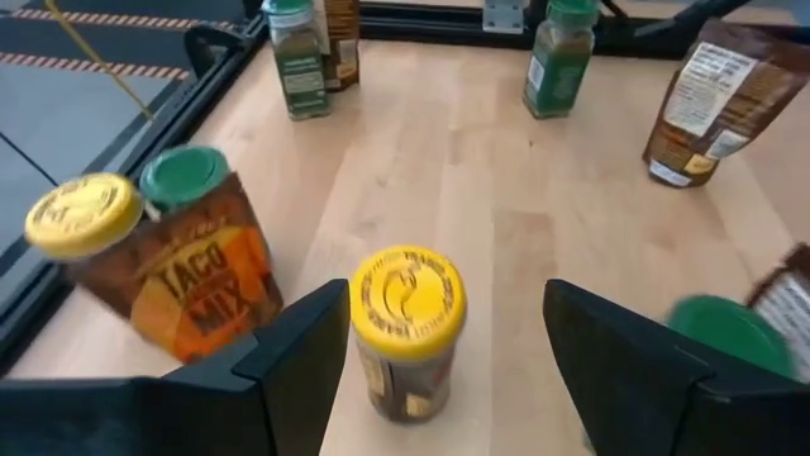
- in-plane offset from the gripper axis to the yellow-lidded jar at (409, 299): left: 10 millimetres, then down: 27 millimetres
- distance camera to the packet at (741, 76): 301 millimetres
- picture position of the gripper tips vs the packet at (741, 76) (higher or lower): lower
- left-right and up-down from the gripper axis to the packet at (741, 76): right: 236 millimetres, then up: 61 millimetres
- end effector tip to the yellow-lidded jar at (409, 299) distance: 58 millimetres
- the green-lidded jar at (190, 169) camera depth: 218 millimetres
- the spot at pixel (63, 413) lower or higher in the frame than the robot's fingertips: lower
